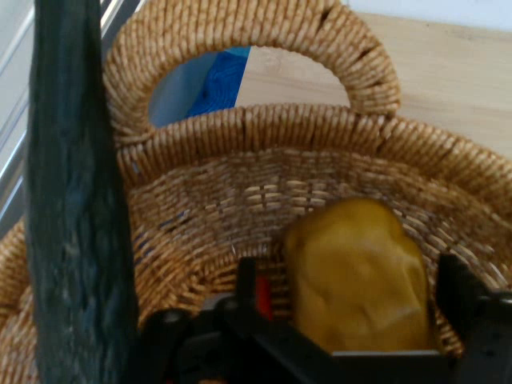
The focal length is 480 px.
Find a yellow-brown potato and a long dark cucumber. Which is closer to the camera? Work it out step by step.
Yellow-brown potato: at (355, 275), depth ≈ 17.7 cm
Long dark cucumber: at (75, 224), depth ≈ 15.4 cm
Comparison: 15.4 < 17.7
Closer to the camera: long dark cucumber
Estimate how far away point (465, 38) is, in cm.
25.9
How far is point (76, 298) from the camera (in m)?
0.155
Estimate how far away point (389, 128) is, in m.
0.172
